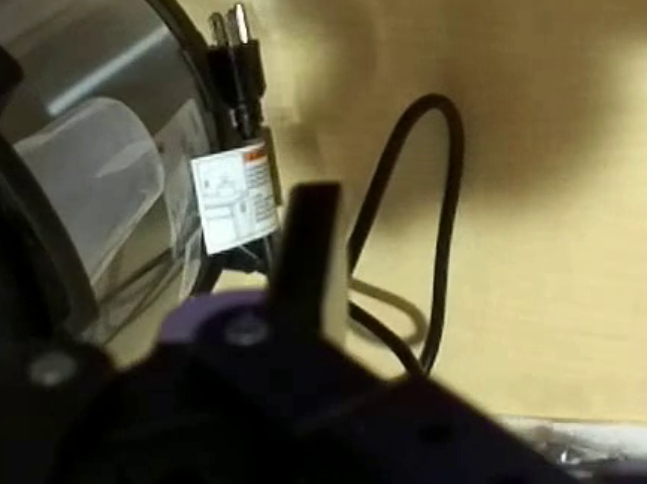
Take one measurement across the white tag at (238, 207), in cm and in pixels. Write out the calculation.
Actual size ≈ 4.6 cm
Edges: (228, 151), (245, 244)
Size in pixels = √((245 - 228)² + (244 - 151)²) = 95 px
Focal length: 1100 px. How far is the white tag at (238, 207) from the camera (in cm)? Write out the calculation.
Depth = focal length · actual size / size in pixels = 1100 · 4.6 / 95 = 53.3 cm
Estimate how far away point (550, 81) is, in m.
0.554
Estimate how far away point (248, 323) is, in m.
0.115
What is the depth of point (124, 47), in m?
0.483
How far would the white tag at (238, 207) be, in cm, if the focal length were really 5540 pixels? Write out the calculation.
Depth = focal length · actual size / size in pixels = 5540 · 4.6 / 95 = 268.3 cm
